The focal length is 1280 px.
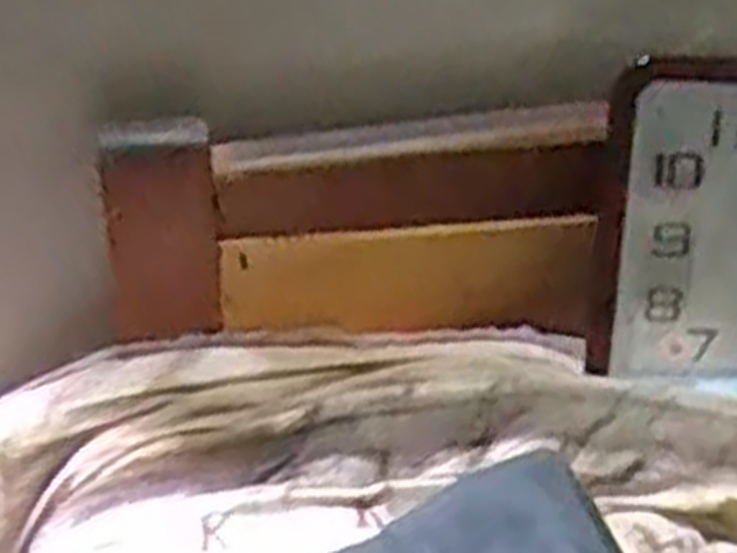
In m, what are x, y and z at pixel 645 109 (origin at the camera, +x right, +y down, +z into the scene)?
(0.217, -0.131, 0.995)

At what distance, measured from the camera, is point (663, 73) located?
987mm

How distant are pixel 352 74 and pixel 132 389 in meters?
0.428

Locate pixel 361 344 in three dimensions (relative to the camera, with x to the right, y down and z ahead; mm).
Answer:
(-6, 57, 1079)

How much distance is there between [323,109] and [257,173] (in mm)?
354

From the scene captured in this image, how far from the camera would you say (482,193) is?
3.474ft

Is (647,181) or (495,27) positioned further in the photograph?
(495,27)

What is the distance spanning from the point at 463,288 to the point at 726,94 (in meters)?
0.270

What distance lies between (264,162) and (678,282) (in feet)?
1.158

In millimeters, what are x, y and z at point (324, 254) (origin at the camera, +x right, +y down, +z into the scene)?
(-36, -18, 1067)

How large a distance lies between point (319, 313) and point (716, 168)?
351 millimetres

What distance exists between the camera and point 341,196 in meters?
1.045

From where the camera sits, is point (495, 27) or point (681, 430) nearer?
point (681, 430)

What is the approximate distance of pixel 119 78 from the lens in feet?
3.785

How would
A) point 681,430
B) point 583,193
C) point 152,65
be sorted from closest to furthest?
point 681,430 < point 583,193 < point 152,65

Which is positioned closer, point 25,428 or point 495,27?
point 25,428

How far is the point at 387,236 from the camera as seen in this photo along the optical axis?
107.2cm

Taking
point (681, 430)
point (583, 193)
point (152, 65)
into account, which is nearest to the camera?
point (681, 430)

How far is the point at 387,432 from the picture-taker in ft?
3.356

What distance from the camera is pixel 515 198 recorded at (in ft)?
3.478

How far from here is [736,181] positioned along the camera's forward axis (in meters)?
1.029

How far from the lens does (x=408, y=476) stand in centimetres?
100.6

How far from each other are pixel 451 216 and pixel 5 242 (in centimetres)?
39.7
